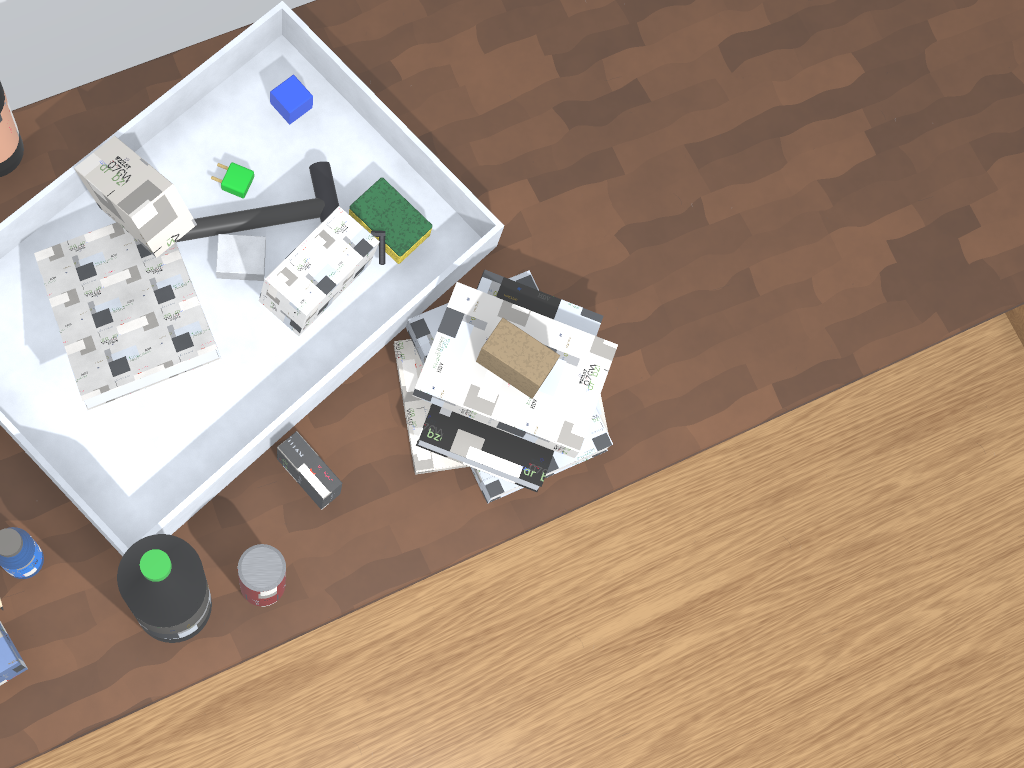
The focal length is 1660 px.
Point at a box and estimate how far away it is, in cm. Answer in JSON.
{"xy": [309, 470], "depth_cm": 193.4}
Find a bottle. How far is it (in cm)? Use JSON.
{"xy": [165, 587], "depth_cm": 167.2}
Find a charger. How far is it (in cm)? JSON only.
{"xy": [235, 179], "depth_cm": 206.1}
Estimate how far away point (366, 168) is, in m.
2.11
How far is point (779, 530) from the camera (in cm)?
282.6
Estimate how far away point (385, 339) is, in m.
2.03
